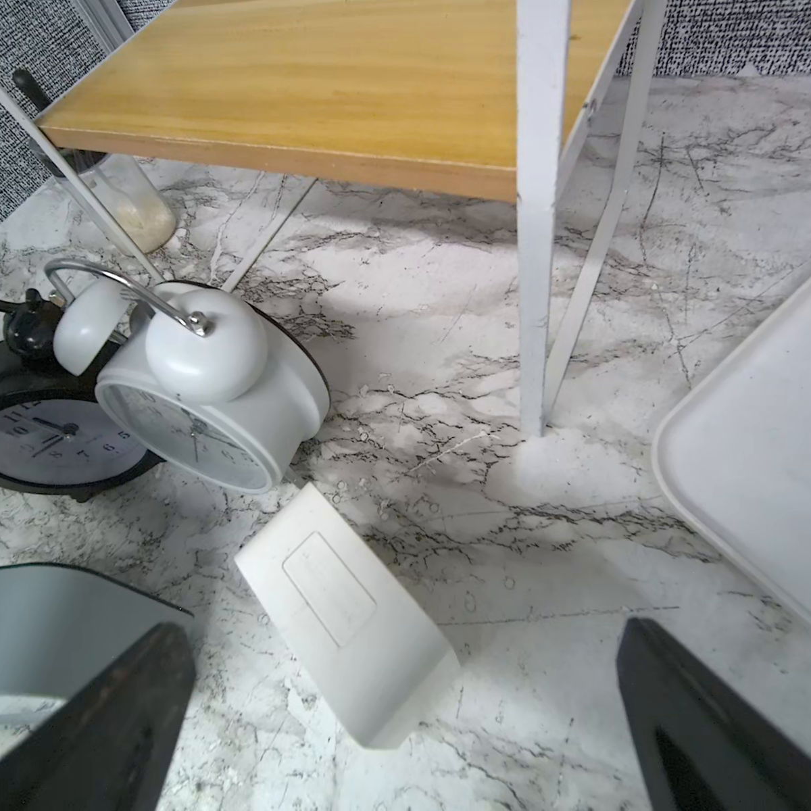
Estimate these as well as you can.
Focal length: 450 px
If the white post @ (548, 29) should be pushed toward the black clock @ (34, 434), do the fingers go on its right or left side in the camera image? right
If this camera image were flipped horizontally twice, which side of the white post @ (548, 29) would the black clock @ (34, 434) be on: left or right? left
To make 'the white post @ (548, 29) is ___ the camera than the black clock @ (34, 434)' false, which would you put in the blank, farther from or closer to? farther from
